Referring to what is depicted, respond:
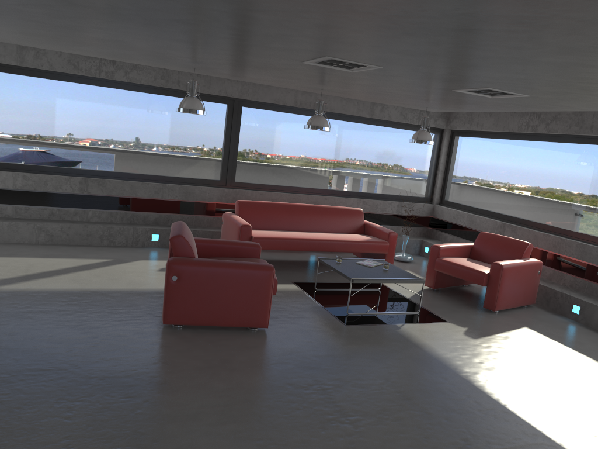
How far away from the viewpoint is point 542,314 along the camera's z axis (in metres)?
6.98

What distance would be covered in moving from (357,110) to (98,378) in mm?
6798

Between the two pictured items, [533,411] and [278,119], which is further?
[278,119]

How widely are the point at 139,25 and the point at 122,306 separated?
9.22ft

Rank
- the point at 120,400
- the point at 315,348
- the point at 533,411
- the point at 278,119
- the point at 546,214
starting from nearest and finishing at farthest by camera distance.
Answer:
the point at 120,400, the point at 533,411, the point at 315,348, the point at 546,214, the point at 278,119

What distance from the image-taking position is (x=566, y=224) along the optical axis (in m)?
7.72

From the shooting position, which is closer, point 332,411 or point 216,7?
point 216,7

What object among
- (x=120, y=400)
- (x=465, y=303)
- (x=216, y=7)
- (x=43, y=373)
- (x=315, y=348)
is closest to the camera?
(x=216, y=7)

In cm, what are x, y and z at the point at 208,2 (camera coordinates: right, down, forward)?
(-54, -131, 306)

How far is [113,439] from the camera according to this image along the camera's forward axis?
3.13 m

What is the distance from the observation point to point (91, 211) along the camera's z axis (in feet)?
26.1

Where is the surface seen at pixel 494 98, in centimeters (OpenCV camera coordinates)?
(224, -144, 593)

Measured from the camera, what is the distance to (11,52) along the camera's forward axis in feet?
23.5

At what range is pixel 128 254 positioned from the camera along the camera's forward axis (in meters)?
7.47

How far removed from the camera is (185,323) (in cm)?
495

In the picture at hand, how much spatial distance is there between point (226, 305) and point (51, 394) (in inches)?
70.7

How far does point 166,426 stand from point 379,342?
8.34 feet

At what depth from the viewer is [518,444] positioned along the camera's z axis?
11.9 feet

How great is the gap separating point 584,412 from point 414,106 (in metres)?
5.14

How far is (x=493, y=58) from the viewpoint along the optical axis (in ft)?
12.0

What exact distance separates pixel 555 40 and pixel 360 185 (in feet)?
22.4

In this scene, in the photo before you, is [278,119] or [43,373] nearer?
[43,373]

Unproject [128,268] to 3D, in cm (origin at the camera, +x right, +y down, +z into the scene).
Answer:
(-222, 58, 677)
